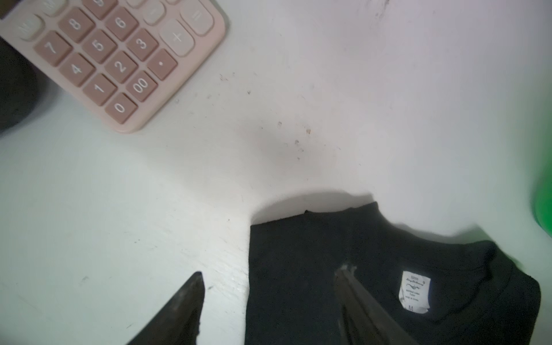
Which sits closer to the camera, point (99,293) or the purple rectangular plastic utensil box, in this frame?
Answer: Not in view
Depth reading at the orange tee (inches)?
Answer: Can't see any orange tee
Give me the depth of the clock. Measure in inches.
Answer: Clock not found
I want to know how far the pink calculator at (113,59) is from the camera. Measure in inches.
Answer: 5.4
